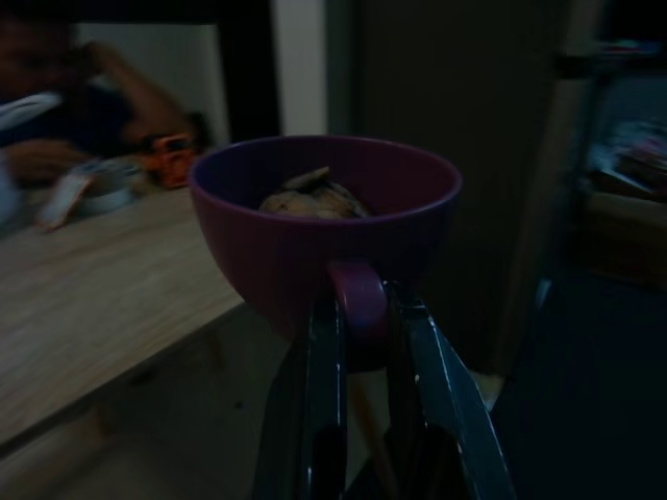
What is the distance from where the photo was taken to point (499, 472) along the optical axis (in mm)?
61

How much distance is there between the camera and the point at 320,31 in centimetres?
102.5

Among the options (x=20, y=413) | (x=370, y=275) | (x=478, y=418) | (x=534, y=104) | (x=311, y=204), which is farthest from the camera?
(x=534, y=104)

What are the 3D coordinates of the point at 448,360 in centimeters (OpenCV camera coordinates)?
(2.0, 2.0, 7.5)

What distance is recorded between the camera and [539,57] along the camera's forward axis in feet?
2.881

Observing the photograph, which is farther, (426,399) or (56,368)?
(56,368)

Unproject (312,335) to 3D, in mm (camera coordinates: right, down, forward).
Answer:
(-4, 16, 82)

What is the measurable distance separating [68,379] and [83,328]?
7.6cm

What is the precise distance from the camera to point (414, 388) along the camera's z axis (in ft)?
0.231

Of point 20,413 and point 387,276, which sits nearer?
point 387,276

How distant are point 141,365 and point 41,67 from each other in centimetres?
77.8

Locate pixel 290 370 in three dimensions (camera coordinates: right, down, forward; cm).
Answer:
(-0.8, 2.2, 7.8)

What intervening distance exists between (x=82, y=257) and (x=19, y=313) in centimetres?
12.9

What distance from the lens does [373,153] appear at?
0.198m

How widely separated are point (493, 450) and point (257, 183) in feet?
0.502

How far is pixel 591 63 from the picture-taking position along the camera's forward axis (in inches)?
33.93

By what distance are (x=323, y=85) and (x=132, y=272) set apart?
0.739 m

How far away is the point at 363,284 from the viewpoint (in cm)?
9.7

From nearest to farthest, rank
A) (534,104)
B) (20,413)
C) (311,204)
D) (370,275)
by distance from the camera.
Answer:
1. (370,275)
2. (311,204)
3. (20,413)
4. (534,104)

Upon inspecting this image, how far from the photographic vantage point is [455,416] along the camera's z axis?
0.215 ft

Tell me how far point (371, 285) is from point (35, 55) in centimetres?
103.2

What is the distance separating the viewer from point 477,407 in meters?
0.068

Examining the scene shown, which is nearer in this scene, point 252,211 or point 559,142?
point 252,211
